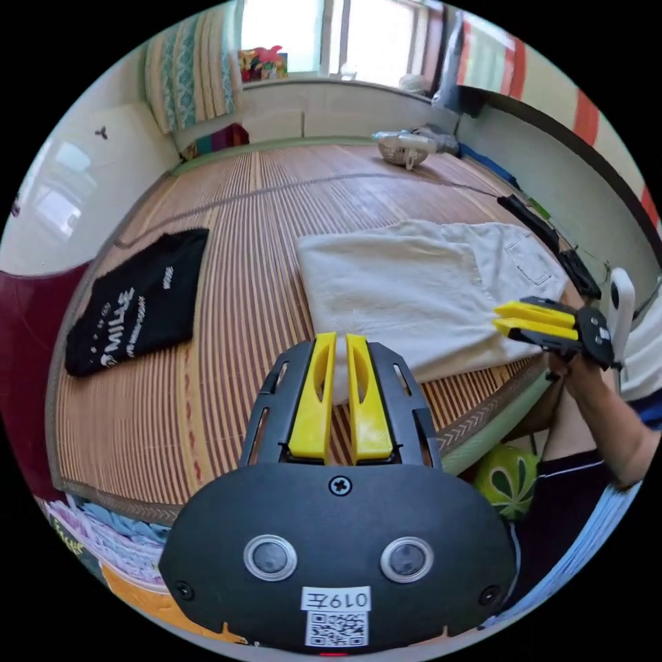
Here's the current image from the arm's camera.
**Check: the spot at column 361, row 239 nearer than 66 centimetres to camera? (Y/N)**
Y

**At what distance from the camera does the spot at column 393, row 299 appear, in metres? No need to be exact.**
approx. 0.33 metres

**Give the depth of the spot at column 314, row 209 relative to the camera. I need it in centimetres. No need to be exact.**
approx. 55 centimetres

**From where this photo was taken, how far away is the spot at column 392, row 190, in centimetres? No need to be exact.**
approx. 65 centimetres

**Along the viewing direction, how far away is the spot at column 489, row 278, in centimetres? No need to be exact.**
approx. 43 centimetres

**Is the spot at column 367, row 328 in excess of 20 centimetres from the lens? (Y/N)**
Y

